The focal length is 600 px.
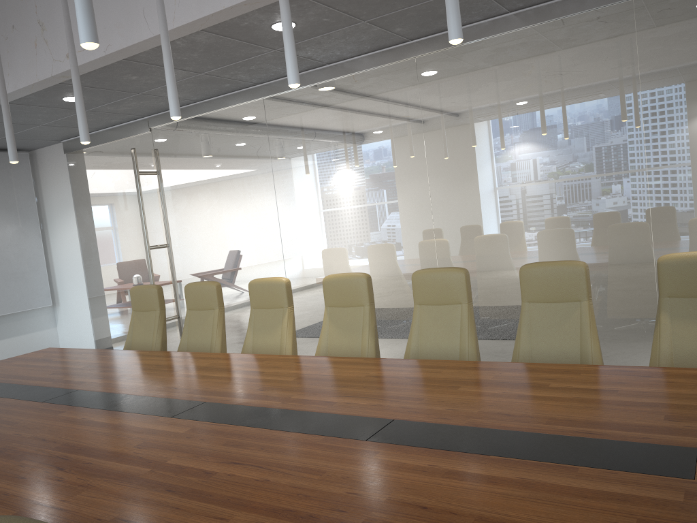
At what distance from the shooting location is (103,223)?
355 inches

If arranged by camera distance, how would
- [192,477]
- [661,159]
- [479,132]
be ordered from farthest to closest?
[479,132] → [661,159] → [192,477]

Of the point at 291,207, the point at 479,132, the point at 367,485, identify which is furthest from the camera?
the point at 291,207

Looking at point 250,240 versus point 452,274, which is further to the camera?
point 250,240

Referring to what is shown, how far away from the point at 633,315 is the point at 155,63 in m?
4.96

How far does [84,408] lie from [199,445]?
125 cm

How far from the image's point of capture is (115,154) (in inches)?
342

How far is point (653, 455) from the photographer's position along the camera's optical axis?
6.94ft

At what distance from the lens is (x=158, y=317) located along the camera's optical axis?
5.92 m

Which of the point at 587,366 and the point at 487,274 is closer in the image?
the point at 587,366

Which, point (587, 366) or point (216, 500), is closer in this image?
point (216, 500)

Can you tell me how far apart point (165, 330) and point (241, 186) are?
2293 millimetres

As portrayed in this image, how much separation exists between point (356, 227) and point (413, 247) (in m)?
0.72

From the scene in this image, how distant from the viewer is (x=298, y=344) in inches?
289

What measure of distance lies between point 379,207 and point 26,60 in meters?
3.79

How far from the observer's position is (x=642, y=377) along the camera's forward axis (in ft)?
9.72

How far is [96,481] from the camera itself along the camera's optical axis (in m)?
2.48

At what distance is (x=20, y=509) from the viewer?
7.50 ft

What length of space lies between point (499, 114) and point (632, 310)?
2.14m

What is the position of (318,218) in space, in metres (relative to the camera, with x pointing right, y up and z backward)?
(-0.35, 0.50, -6.94)

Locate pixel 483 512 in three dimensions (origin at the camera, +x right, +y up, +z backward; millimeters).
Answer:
(417, -774, -1864)

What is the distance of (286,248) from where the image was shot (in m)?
7.24

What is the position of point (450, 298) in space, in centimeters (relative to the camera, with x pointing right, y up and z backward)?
(72, -26, -426)
